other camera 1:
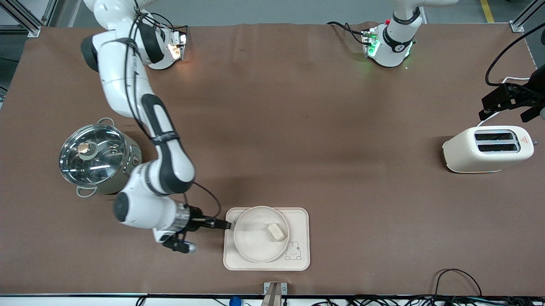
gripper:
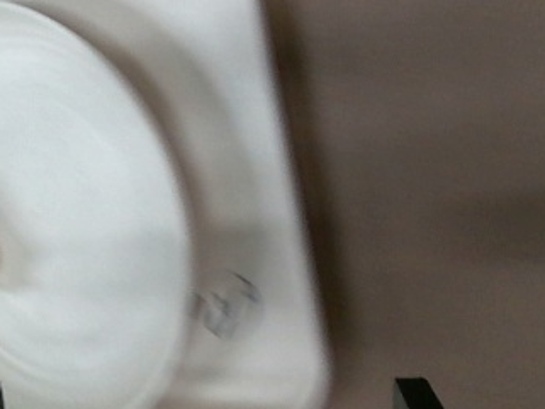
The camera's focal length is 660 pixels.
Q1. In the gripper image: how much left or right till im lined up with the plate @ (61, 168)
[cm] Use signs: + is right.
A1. -7.2

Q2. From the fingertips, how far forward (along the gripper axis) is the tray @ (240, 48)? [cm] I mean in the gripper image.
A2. 9.9

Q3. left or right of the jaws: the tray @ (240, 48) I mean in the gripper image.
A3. right

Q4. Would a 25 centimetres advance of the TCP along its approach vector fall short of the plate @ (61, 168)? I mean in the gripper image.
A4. No.

